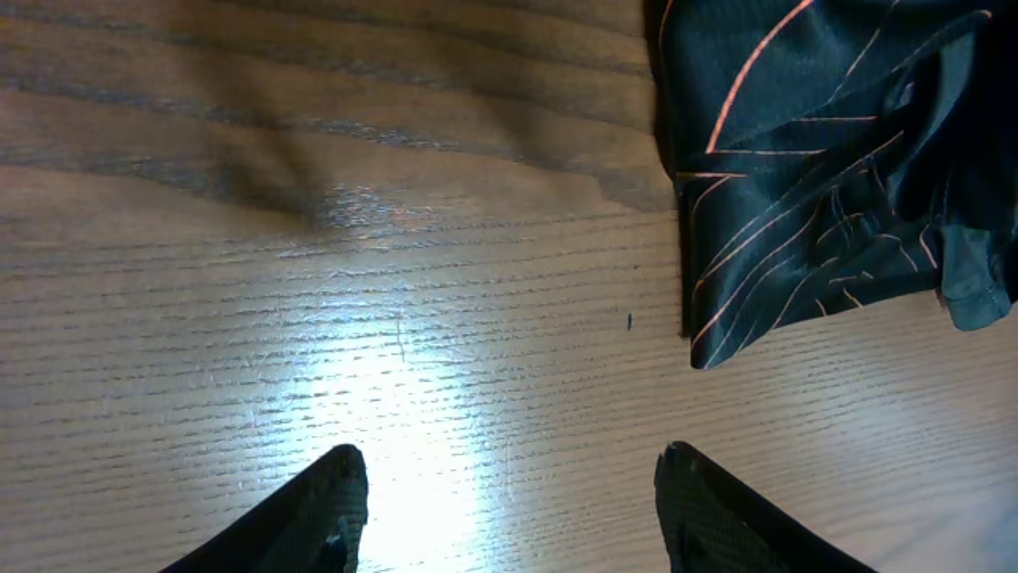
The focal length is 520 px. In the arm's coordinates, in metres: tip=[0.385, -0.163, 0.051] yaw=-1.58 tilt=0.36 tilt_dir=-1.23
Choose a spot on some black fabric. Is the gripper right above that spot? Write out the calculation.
Black fabric: pixel (843, 120)
Going straight down, the gripper lands at: (440, 340)
Gap right in the image ≈ 0.130 m
Gap up in the image ≈ 0.061 m
Image right, in the arm's axes = (cos(yaw), sin(yaw)) = (cos(-1.58), sin(-1.58)) = (-0.009, -1.000)
Image up, in the arm's axes = (-sin(yaw), cos(yaw)) = (1.000, -0.009)
Move = gap right * image right + gap up * image up = 0.130 * (-0.009, -1.000) + 0.061 * (1.000, -0.009) = (0.060, -0.131) m
Goal = tip + move = (0.385, -0.163) + (0.060, -0.131) = (0.445, -0.294) m
Distance to move = sqrt(0.060^2 + (-0.131)^2) = 0.144 m
Lined up (within 0.02 m)? 0.144 >= 0.02, so no
